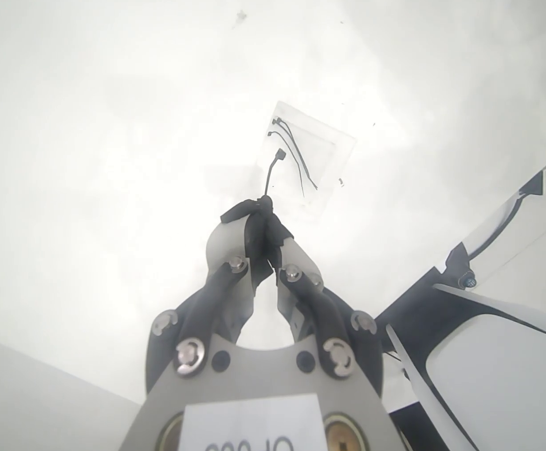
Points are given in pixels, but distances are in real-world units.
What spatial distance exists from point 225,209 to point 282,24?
0.212m

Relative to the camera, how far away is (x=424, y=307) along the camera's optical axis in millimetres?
604

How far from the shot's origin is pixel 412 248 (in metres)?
0.307

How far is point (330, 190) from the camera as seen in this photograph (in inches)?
10.44

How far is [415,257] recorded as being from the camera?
0.312m

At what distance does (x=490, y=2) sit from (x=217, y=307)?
41.7cm

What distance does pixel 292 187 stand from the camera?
258 mm

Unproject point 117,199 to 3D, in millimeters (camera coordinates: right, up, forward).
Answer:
(-193, 32, 238)

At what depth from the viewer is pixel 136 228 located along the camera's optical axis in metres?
0.250

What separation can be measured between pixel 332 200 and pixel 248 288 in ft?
0.686

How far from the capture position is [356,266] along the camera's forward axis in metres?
0.305

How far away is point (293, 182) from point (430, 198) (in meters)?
0.197

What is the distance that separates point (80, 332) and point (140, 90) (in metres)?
0.340

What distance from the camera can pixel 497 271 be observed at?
115.3 cm

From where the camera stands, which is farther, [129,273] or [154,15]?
[129,273]

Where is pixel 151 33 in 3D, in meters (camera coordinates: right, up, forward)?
(-0.126, 0.198, 0.195)

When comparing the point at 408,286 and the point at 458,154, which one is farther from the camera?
the point at 408,286

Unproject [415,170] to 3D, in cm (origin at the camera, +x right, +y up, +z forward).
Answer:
(19.2, 7.5, 27.2)

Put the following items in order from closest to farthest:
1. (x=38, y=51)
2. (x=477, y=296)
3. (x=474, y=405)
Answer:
1. (x=38, y=51)
2. (x=474, y=405)
3. (x=477, y=296)

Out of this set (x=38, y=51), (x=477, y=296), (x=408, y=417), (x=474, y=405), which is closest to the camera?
(x=38, y=51)

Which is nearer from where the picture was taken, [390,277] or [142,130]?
[142,130]

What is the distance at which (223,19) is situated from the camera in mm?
199

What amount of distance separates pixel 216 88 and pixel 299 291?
0.237m
